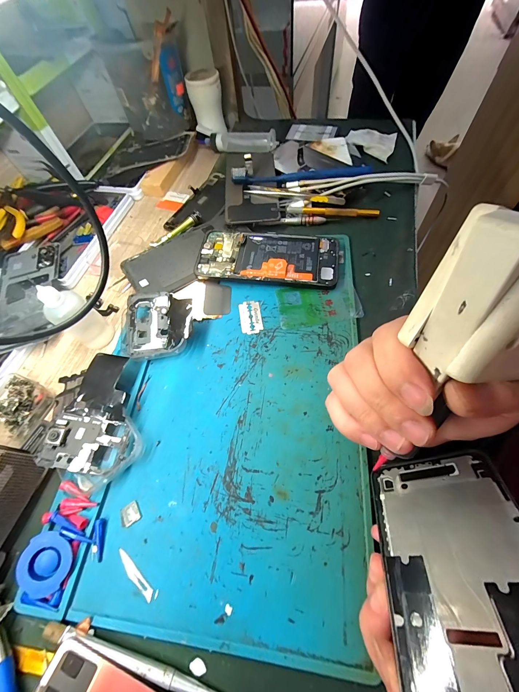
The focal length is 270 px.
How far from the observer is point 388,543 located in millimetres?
163

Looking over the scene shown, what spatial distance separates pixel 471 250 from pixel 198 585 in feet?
0.821

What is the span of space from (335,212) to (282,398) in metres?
0.253

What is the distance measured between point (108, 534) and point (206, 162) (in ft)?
1.713

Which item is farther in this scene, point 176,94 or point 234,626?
point 176,94

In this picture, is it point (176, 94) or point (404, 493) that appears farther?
point (176, 94)

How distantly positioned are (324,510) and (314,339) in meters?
0.147

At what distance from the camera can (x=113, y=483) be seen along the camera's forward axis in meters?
0.221

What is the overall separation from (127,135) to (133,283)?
34.5cm

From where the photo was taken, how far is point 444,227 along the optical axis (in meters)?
0.907

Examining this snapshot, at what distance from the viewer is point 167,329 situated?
273 mm

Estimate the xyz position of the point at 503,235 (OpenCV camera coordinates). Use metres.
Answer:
(0.075, -0.034, 0.083)

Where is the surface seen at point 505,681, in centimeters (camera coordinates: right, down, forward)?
(9.5, 13.0, 10.3)

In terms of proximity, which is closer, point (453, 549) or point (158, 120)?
point (453, 549)

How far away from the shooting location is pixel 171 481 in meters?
0.221

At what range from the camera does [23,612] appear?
0.185 metres

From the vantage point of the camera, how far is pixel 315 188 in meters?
0.363

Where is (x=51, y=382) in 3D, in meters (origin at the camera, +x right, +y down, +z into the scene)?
(-0.218, 0.038, 0.280)

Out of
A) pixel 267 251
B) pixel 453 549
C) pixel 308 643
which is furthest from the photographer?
pixel 267 251

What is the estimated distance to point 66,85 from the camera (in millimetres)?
488

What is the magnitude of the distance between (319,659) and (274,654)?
0.090ft

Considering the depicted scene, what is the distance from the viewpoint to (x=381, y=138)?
41.7cm

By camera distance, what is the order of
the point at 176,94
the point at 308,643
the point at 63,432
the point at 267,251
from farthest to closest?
the point at 176,94 → the point at 267,251 → the point at 63,432 → the point at 308,643
